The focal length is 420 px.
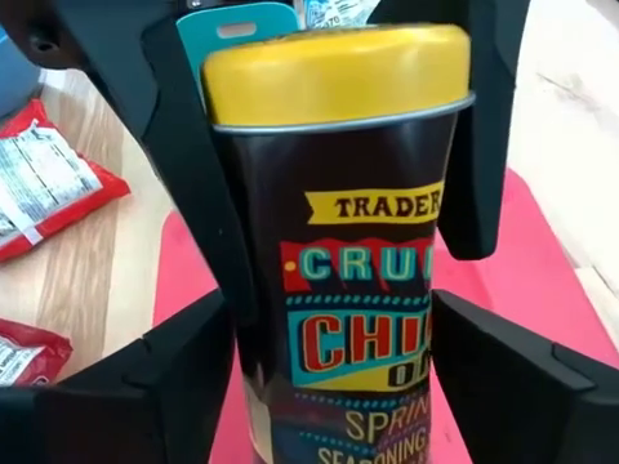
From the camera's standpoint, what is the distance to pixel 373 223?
0.223 feet

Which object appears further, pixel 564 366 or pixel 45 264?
pixel 45 264

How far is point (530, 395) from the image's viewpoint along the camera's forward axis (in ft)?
0.217

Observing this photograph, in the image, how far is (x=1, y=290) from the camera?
10.79 inches

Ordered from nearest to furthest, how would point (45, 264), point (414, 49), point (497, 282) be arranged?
1. point (414, 49)
2. point (497, 282)
3. point (45, 264)

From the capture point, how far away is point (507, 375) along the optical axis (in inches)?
2.82

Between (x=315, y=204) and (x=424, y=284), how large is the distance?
2.6cm

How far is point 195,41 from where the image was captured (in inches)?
14.04

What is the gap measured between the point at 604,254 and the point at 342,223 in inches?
10.53

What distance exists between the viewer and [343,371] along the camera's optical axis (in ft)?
0.256

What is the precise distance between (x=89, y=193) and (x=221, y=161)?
0.880 ft

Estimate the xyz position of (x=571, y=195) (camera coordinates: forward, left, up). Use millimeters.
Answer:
(294, -181, 25)

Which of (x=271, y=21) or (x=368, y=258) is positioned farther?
(x=271, y=21)

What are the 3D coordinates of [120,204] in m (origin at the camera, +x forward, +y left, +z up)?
(0.312, 0.143, 0.021)

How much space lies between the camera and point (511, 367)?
0.231ft

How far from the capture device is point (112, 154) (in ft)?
1.132

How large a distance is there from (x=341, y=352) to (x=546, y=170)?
0.292 m

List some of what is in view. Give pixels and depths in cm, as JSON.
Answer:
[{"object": "yellow lid", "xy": [338, 80], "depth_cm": 5.9}]
